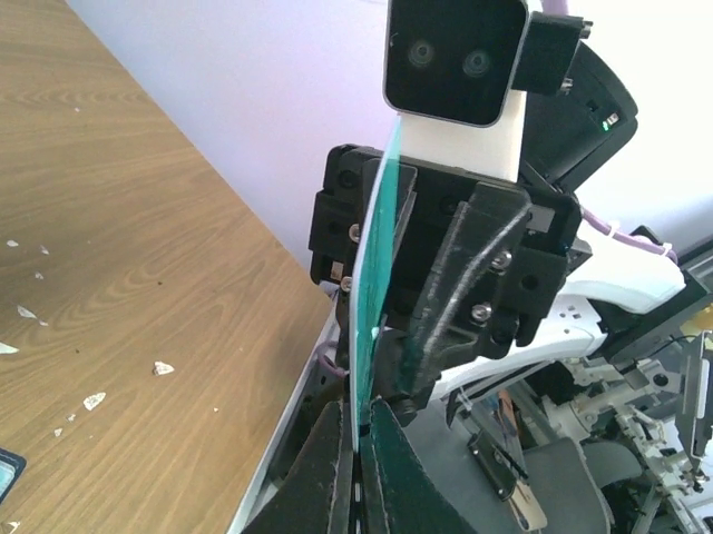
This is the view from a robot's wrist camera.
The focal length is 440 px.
Is it pixel 533,352 or pixel 150,366 that's closer to the camera?
pixel 150,366
Say the depth of pixel 601,327. (Unit: mm)
441
Work out how far pixel 182,26 is from the camera's viewpoint. (Unit: mm)
625
In terms of depth, which comes first from the camera: pixel 427,397 or pixel 246,325?
pixel 427,397
Give the depth of pixel 47,227 relative to the camera. (Unit: mm)
364
I'm wondering how far pixel 246,325 is from pixel 47,227. (Unit: mm)
215
distance from pixel 427,397 to pixel 150,366? (Unit: mm)
246
